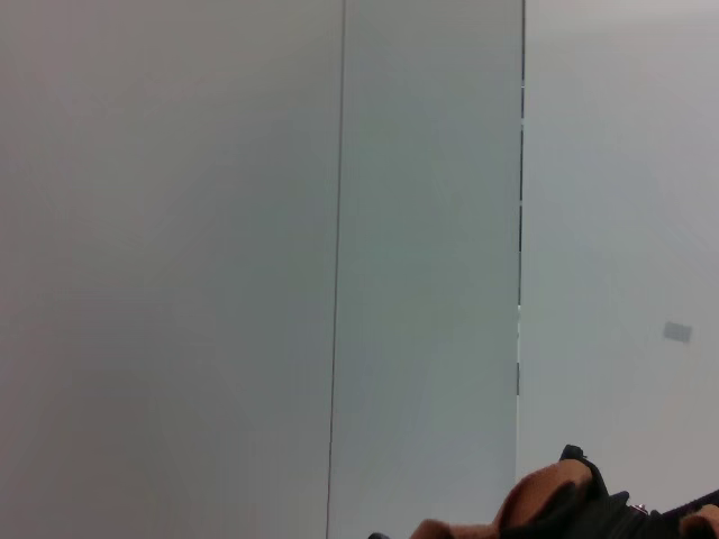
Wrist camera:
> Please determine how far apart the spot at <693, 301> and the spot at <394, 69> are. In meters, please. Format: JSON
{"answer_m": 0.461}
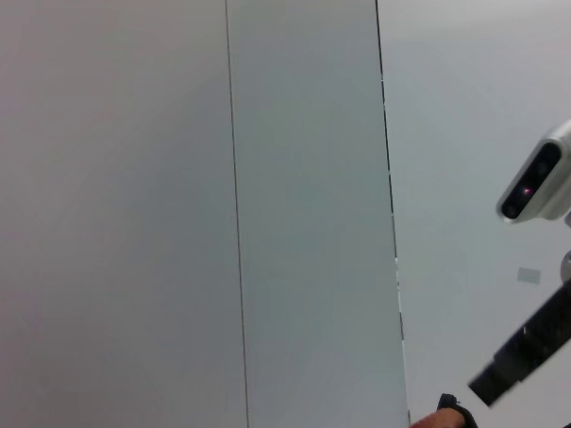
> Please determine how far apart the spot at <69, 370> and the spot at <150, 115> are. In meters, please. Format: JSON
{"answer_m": 0.238}
